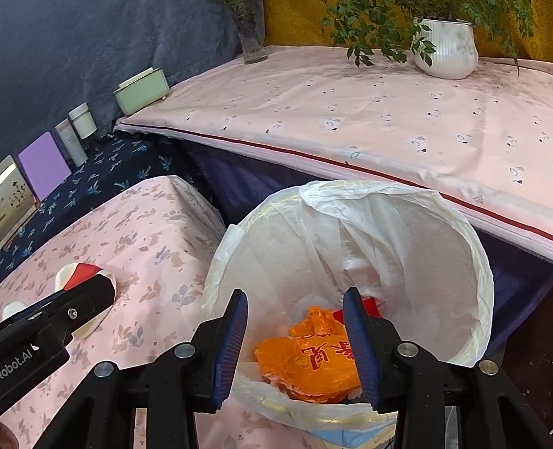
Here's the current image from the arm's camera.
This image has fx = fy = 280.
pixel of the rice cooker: Rice cooker not found.
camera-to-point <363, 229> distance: 12 inches.
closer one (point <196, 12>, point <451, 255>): Point <451, 255>.
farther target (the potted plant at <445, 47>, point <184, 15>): Point <184, 15>.
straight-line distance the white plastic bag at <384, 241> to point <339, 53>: 31 inches.
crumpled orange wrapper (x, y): <311, 363>
